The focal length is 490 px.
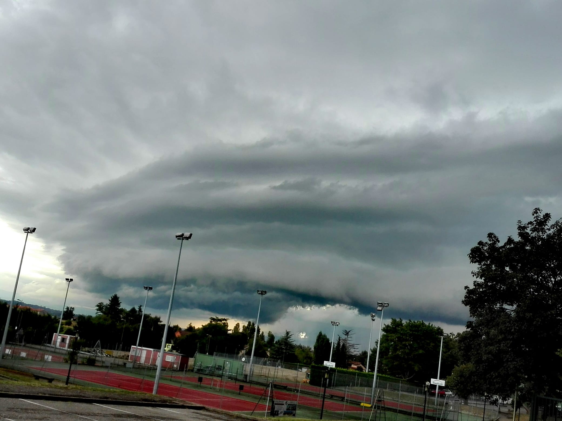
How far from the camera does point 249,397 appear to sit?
146 ft

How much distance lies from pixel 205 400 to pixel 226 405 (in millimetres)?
2570

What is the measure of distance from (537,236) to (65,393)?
2681 centimetres

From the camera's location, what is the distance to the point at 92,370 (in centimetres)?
5625

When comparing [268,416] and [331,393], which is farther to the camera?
[331,393]

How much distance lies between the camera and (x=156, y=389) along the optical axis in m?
33.2

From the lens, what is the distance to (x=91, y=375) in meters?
48.1

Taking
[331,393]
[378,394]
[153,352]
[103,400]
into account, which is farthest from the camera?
[153,352]

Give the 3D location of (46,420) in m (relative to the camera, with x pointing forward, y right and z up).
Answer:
(16.88, -8.06, -7.20)

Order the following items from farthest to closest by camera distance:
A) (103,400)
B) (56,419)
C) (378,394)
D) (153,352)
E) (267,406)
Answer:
(153,352) > (378,394) > (267,406) > (103,400) > (56,419)

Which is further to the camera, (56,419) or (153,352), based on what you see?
(153,352)

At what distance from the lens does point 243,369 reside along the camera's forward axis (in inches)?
2719

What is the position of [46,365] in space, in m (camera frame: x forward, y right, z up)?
(54.19, -25.79, -17.10)

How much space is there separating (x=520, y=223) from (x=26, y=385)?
28545 mm

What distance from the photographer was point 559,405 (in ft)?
84.1

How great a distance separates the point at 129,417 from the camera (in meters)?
20.4

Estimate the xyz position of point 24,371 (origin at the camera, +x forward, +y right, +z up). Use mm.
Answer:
(40594, -21151, -13302)

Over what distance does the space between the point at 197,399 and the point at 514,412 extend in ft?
73.1

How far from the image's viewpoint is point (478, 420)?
1865 inches

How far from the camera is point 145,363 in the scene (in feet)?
248

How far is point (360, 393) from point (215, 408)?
29.9 m

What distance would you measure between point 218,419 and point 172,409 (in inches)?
118

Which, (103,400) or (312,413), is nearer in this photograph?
(103,400)
